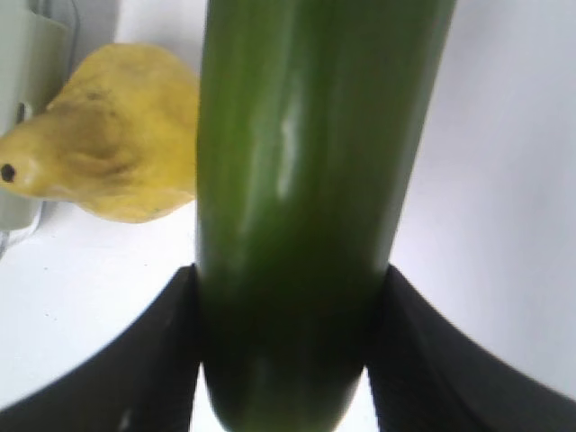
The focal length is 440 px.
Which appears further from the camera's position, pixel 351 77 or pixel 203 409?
pixel 203 409

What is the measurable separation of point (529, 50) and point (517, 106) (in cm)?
2.4

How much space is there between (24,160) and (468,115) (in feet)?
0.578

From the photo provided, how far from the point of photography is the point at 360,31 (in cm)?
7.3

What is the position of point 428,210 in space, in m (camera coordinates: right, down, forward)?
(0.065, 0.005, 0.208)

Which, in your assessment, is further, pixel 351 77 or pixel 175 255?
pixel 175 255

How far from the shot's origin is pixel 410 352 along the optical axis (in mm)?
79

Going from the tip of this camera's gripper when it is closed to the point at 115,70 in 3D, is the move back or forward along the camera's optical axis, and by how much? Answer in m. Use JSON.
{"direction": "forward", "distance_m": 0.040}

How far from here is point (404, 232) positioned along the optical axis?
21.1 centimetres

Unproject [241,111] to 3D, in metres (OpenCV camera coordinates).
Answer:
(-0.009, -0.016, 0.081)

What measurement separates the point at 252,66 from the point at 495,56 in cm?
15.9

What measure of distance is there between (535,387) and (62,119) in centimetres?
14.3

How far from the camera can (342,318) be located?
9.7 cm

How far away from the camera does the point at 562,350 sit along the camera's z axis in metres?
0.207

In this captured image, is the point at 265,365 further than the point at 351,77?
Yes

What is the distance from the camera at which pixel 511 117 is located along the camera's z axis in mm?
199

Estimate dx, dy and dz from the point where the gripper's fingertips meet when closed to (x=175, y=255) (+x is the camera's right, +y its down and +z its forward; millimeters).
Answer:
(-57, 3, 106)

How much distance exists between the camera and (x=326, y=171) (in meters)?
0.082

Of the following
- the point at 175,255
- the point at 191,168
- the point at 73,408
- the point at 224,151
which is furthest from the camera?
the point at 175,255

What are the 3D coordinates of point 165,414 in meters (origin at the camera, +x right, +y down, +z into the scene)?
(-0.021, 0.036, 0.075)

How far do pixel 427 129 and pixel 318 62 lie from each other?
5.63 inches

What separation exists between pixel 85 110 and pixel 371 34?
0.364ft

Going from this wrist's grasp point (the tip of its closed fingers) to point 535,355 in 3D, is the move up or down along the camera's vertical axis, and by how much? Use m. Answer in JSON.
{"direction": "down", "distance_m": 0.048}

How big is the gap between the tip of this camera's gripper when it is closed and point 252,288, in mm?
30

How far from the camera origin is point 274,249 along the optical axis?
0.088m

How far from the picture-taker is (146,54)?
0.560ft

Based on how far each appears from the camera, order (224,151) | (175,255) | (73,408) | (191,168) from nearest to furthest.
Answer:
(73,408) → (224,151) → (191,168) → (175,255)
